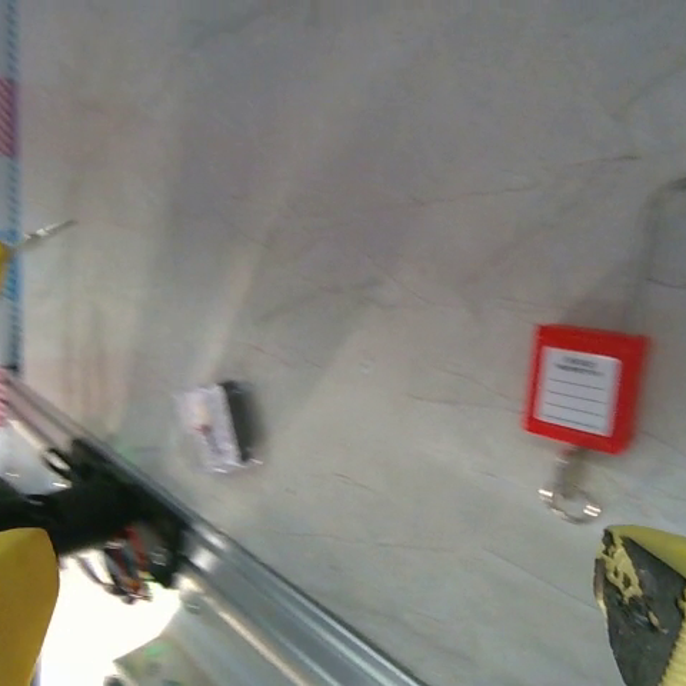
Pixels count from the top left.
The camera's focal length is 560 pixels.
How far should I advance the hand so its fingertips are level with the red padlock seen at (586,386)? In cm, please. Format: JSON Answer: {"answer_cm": 11.8}
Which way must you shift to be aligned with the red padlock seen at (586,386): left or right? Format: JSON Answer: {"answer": "right"}
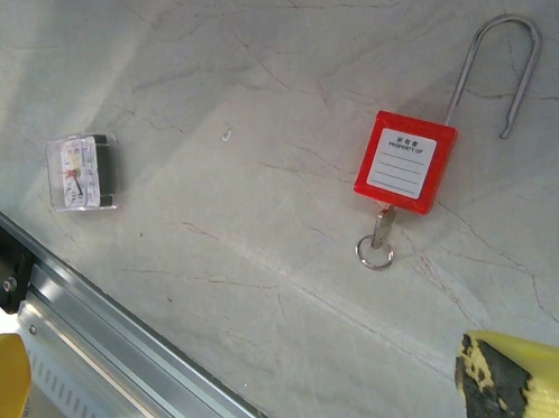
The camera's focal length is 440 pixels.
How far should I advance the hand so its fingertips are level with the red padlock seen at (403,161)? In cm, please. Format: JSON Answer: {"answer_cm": 13.8}
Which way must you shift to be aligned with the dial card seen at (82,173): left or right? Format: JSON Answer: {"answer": "left"}
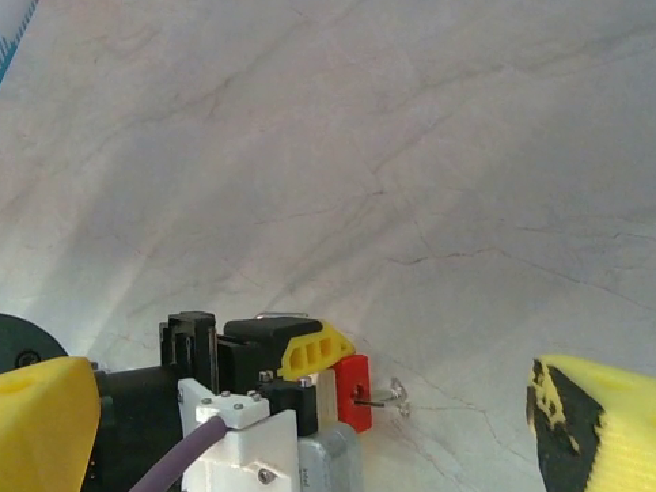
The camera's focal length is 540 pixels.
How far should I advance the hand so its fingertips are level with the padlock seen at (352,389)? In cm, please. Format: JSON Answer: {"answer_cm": 13.5}
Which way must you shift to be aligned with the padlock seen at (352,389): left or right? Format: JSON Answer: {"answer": "right"}
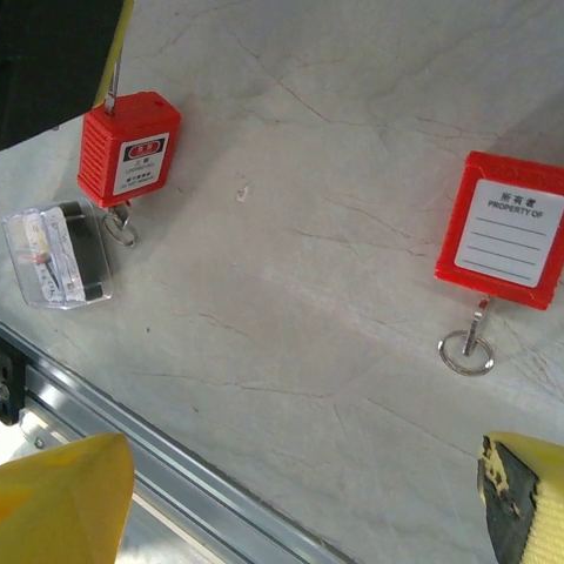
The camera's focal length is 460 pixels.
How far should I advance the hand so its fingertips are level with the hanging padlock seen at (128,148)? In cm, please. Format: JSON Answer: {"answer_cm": 13.9}
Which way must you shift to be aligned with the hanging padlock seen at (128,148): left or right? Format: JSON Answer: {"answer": "left"}
